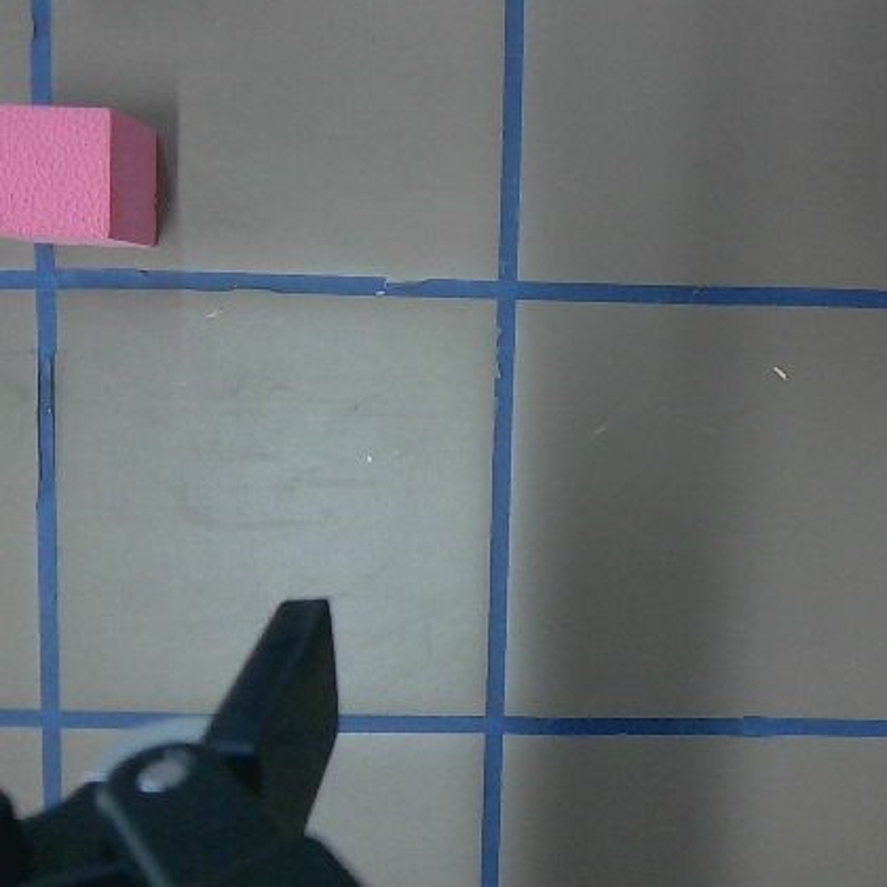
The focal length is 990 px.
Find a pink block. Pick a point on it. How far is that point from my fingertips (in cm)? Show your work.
Where the fingertips would meet: at (629, 616), depth ≈ 15.9 cm
Pink block: at (64, 174), depth ≈ 44.9 cm
Ahead = object depth - fingertip depth = 44.9 - 15.9 = 29.0 cm
Right of the fingertips ≈ -23.6 cm
Down from the fingertips ≈ -13.1 cm
Distance = √(ahead² + right² + down²) = √(29.0² + (-23.6)² + (-13.1)²) = 39.6 cm
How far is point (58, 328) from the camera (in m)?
0.51
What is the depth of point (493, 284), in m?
0.52
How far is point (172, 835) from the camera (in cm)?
8.9
